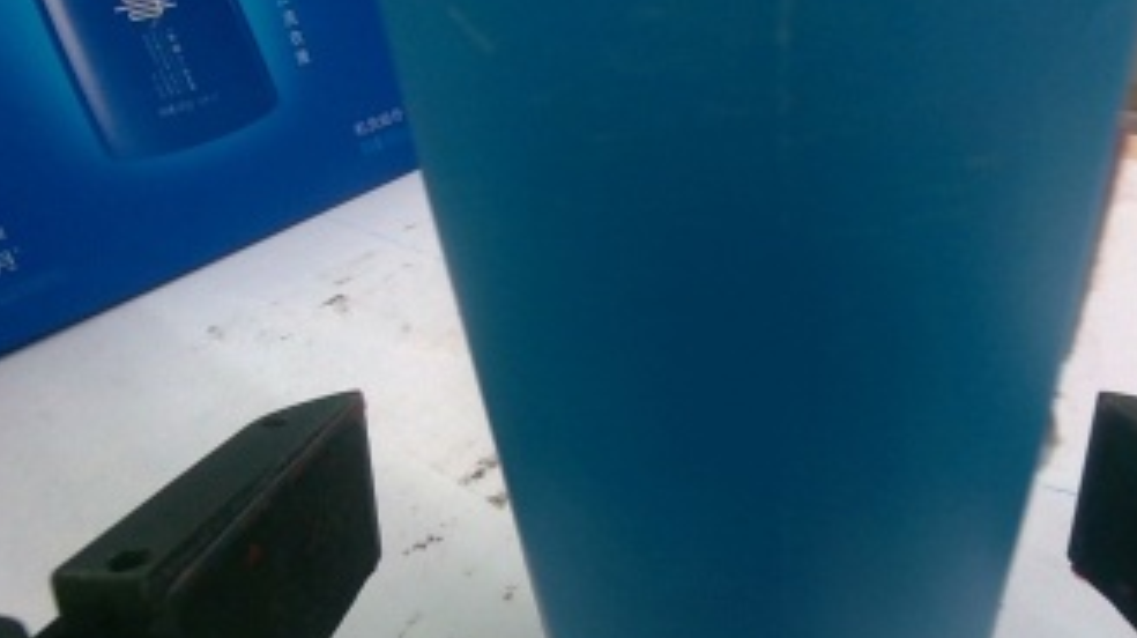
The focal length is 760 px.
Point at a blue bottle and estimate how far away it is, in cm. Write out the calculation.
Position in the image: (164, 60)
Opposite edges: (69, 73), (235, 3)
Apparent size = √((235 − 69)² + (73 − 3)²) = 180 px
Actual size ≈ 7.2 cm
Distance from the camera = focal length × actual size / apparent size = 760 × 7.2 / 180 = 30.4 cm
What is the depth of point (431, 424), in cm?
24.3
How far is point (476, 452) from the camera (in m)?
0.230
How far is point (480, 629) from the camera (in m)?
0.177
